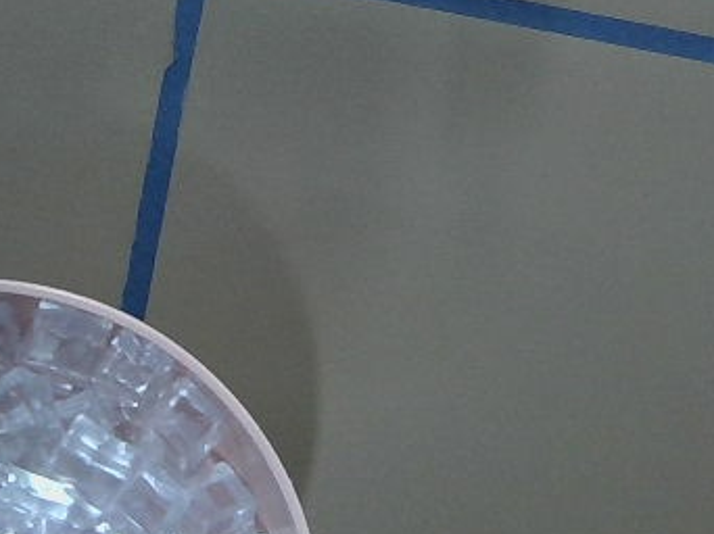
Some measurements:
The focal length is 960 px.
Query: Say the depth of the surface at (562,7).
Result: That's 14.9 inches.
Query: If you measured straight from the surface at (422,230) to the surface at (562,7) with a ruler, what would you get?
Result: approx 4.0 inches
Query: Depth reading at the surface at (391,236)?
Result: About 14.9 inches.
